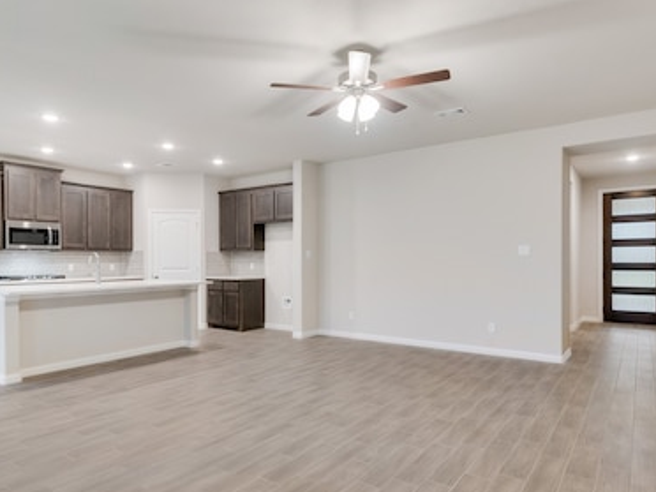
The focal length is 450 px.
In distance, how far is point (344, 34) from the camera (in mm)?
3030

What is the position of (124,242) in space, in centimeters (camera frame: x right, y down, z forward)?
(-359, -6, 759)

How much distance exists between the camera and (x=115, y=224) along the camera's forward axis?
293 inches

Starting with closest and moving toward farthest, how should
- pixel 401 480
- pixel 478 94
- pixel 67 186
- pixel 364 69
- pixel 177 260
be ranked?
1. pixel 401 480
2. pixel 364 69
3. pixel 478 94
4. pixel 67 186
5. pixel 177 260

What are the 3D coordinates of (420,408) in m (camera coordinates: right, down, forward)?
(0.74, 1.33, 3.72)

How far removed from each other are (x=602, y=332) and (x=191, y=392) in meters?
6.65

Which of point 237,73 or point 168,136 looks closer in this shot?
point 237,73

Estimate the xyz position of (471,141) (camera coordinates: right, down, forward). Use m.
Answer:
(1.80, -1.32, 5.96)

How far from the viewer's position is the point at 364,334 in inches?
268

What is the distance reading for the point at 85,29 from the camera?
2859 millimetres

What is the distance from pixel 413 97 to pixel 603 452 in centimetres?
315

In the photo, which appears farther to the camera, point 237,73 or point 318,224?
point 318,224

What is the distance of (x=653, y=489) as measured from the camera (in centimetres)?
251

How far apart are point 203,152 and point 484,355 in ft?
15.3

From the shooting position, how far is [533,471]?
268 centimetres

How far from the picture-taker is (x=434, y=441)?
305 cm

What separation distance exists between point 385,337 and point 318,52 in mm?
4401

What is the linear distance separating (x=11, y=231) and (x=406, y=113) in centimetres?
555

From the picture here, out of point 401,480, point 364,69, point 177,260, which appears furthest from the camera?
point 177,260

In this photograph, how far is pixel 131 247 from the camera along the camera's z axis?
7722 millimetres

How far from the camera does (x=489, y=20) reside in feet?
9.65

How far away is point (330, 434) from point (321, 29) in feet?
8.95
